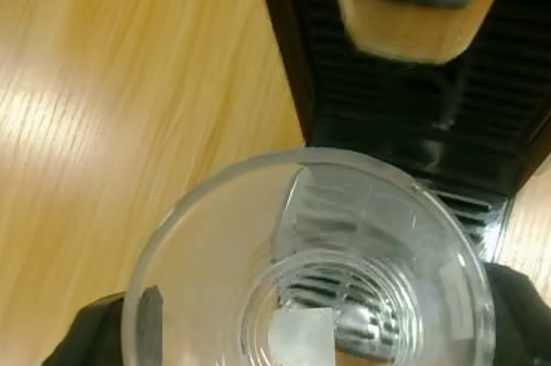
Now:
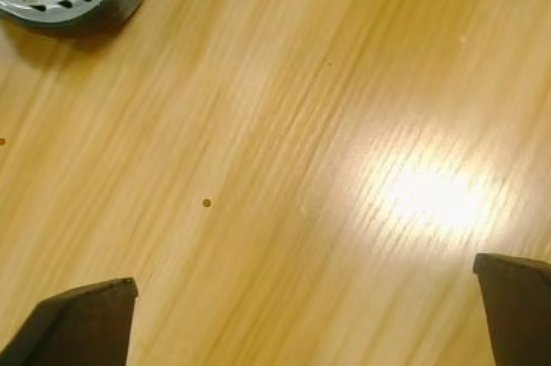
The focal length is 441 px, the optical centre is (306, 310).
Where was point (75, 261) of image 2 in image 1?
out of view
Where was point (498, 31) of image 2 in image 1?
out of view
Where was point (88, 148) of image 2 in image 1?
out of view
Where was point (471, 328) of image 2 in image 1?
out of view
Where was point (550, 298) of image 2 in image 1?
on the gripper
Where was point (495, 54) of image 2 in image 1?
out of view
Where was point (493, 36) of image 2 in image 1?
out of view
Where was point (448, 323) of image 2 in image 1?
out of view
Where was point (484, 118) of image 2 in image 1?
out of view
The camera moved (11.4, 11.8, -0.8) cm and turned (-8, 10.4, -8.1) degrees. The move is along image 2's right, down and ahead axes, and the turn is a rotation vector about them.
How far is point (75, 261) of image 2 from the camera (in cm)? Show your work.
Match in image 1: out of view, so can't triangulate
Depth ≈ 20.6 cm
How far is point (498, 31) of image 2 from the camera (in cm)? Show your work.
Match in image 1: out of view, so can't triangulate
Depth ≈ 21.7 cm
